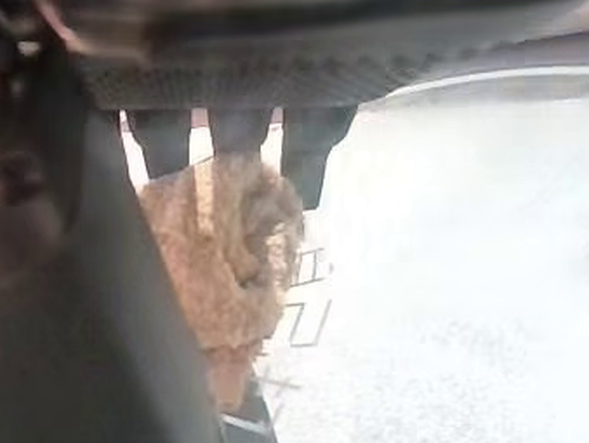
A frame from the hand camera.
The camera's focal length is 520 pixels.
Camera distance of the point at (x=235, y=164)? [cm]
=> 11.1 cm
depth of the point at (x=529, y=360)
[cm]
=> 54.8 cm
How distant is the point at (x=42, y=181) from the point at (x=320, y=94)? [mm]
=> 41 mm
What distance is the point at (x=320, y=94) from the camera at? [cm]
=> 7.7 cm
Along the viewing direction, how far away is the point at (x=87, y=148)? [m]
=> 0.057 m
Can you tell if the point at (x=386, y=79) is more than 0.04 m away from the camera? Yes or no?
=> yes
